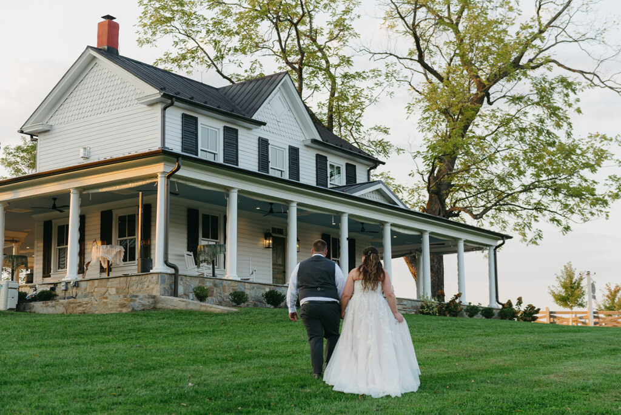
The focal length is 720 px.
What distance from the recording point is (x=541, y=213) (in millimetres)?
34969

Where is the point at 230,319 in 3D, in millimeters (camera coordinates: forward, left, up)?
(15766, 1763, -2455)

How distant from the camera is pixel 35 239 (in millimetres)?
25109

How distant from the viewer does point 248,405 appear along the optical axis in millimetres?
7801

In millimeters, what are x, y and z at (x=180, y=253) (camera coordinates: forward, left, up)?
(22047, 3992, -1405)

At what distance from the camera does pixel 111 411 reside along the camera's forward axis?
735cm

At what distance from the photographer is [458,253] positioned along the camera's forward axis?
29234 mm

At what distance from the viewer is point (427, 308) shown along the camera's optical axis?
82.2 ft

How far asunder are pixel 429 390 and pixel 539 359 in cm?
419

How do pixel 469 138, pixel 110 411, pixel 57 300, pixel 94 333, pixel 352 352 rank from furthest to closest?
pixel 469 138 > pixel 57 300 > pixel 94 333 > pixel 352 352 > pixel 110 411

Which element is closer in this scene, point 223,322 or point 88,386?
point 88,386

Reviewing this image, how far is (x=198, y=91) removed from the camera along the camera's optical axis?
2492 centimetres

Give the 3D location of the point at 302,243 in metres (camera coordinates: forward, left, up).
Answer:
(27.06, 0.29, -1.36)

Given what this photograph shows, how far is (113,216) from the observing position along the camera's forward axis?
22828 millimetres

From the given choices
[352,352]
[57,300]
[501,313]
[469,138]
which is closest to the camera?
[352,352]

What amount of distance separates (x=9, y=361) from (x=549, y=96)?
30572mm

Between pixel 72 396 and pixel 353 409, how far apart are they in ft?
10.1

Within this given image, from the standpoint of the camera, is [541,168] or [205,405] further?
[541,168]

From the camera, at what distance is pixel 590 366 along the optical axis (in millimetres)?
11281

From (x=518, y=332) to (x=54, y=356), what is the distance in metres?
11.7

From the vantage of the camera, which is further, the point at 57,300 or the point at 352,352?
the point at 57,300

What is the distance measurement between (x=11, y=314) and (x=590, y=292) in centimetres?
2435

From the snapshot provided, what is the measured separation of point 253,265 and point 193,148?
187 inches
